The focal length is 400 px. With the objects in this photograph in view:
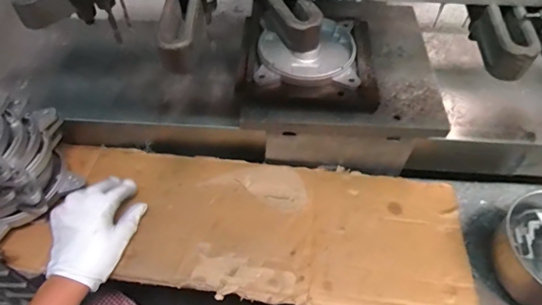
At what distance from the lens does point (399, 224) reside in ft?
1.811

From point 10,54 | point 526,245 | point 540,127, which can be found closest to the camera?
point 526,245

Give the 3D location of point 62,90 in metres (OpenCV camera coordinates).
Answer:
(-0.319, -0.095, 0.591)

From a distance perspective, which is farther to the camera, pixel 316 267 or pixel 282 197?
pixel 282 197

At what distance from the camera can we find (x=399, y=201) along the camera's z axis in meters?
0.576

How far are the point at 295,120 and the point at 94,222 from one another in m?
0.290

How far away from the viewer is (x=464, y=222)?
565 millimetres

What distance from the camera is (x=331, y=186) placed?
591 mm

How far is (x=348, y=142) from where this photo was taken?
0.578 m

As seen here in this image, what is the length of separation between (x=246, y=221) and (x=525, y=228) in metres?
0.349

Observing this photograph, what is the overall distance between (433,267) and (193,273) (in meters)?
0.302

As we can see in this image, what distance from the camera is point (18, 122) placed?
48.1 centimetres

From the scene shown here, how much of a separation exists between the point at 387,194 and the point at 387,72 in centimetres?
17.9

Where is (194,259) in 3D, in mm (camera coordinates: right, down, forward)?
(-98, 136, 506)

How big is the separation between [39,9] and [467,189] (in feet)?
1.930

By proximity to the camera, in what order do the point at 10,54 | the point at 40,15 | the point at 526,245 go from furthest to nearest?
the point at 10,54
the point at 526,245
the point at 40,15

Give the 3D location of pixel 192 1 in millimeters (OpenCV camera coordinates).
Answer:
(-66, -126, 327)

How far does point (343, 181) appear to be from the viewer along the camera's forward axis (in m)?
0.599

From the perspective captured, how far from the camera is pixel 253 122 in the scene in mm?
538

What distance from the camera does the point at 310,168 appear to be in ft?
2.019

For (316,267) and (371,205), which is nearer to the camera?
(316,267)

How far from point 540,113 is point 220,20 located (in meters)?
0.668

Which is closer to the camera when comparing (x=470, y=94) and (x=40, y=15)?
(x=40, y=15)
